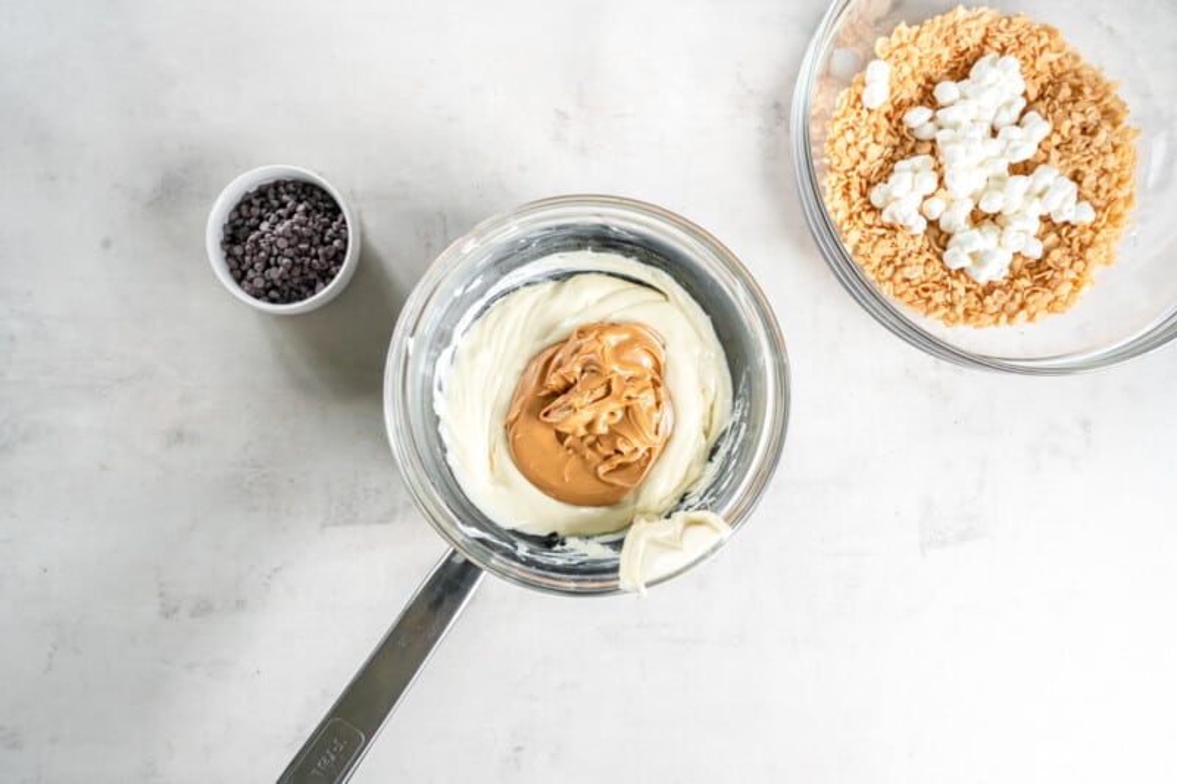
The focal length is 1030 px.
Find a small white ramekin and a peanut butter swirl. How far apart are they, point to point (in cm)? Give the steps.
Small white ramekin: pixel (236, 197), depth: about 49.1 cm
Peanut butter swirl: pixel (592, 414), depth: about 42.5 cm
Gap across the image: about 19.8 cm
Depth gap = 49.1 - 42.5 = 6.6 cm
Straight-line distance = sqrt(gap across the image^2 + depth gap^2) = sqrt(19.8^2 + 6.6^2) = 20.9 cm
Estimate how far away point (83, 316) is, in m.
0.53
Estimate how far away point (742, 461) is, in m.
0.44
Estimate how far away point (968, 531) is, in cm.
53.7
